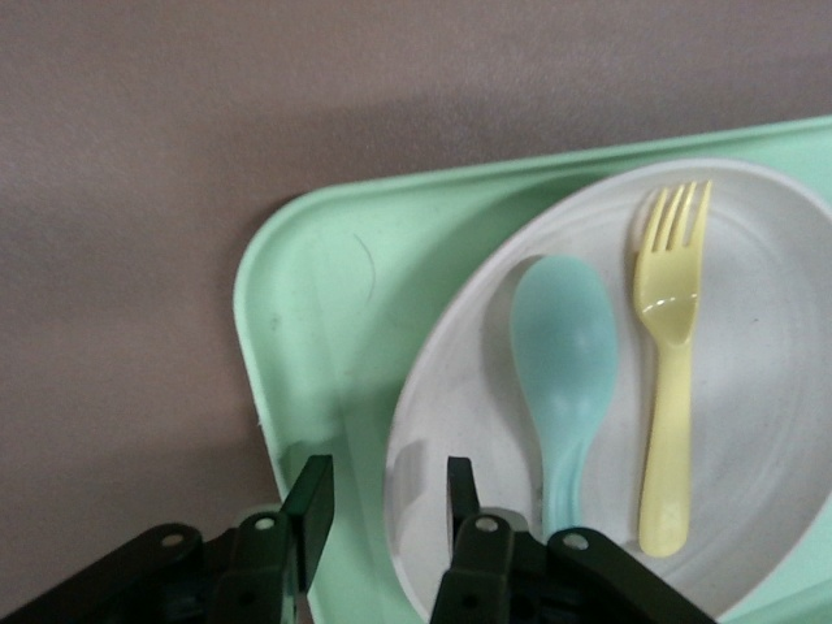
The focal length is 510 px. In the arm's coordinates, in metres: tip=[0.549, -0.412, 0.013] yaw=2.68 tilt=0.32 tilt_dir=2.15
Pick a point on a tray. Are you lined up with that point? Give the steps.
Tray: pixel (351, 273)
Where the gripper would land: (388, 508)
Gap right in the image ≈ -0.008 m
Gap up in the image ≈ 0.076 m
Image right, in the arm's axes = (cos(yaw), sin(yaw)) = (cos(2.68), sin(2.68)) = (-0.895, 0.445)
Image up, in the arm's axes = (-sin(yaw), cos(yaw)) = (-0.445, -0.895)
Move = gap right × image right + gap up × image up = -0.008 × (-0.895, 0.445) + 0.076 × (-0.445, -0.895) = (-0.027, -0.072) m
New position = tip + move = (0.549, -0.412) + (-0.027, -0.072) = (0.522, -0.484) m
Length of the move = √((-0.027)² + (-0.072)²) = 0.077 m
Lined up (within 0.02 m)? 0.077 ≥ 0.02, so no
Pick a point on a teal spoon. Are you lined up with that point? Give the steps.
Teal spoon: pixel (564, 341)
Where the gripper would land: (388, 508)
Gap right in the image ≈ 0.053 m
Gap up in the image ≈ 0.054 m
Image right, in the arm's axes = (cos(yaw), sin(yaw)) = (cos(2.68), sin(2.68)) = (-0.895, 0.445)
Image up, in the arm's axes = (-sin(yaw), cos(yaw)) = (-0.445, -0.895)
Move = gap right × image right + gap up × image up = 0.053 × (-0.895, 0.445) + 0.054 × (-0.445, -0.895) = (-0.071, -0.025) m
New position = tip + move = (0.549, -0.412) + (-0.071, -0.025) = (0.478, -0.437) m
Length of the move = √((-0.071)² + (-0.025)²) = 0.075 m
Lined up (within 0.02 m)? 0.075 ≥ 0.02, so no
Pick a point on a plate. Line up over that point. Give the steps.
Plate: pixel (761, 408)
Where the gripper would land: (388, 508)
Gap right in the image ≈ 0.154 m
Gap up in the image ≈ 0.013 m
Image right, in the arm's axes = (cos(yaw), sin(yaw)) = (cos(2.68), sin(2.68)) = (-0.895, 0.445)
Image up, in the arm's axes = (-sin(yaw), cos(yaw)) = (-0.445, -0.895)
Move = gap right × image right + gap up × image up = 0.154 × (-0.895, 0.445) + 0.013 × (-0.445, -0.895) = (-0.144, 0.057) m
New position = tip + move = (0.549, -0.412) + (-0.144, 0.057) = (0.405, -0.355) m
Length of the move = √((-0.144)² + 0.057²) = 0.155 m
Lined up to begin with (within 0.02 m)? 0.155 ≥ 0.02, so no
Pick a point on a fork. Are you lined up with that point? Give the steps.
Fork: pixel (668, 263)
Where the gripper would land: (388, 508)
Gap right in the image ≈ 0.098 m
Gap up in the image ≈ 0.075 m
Image right, in the arm's axes = (cos(yaw), sin(yaw)) = (cos(2.68), sin(2.68)) = (-0.895, 0.445)
Image up, in the arm's axes = (-sin(yaw), cos(yaw)) = (-0.445, -0.895)
Move = gap right × image right + gap up × image up = 0.098 × (-0.895, 0.445) + 0.075 × (-0.445, -0.895) = (-0.121, -0.024) m
New position = tip + move = (0.549, -0.412) + (-0.121, -0.024) = (0.428, -0.436) m
Length of the move = √((-0.121)² + (-0.024)²) = 0.123 m
Lined up (within 0.02 m)? 0.123 ≥ 0.02, so no
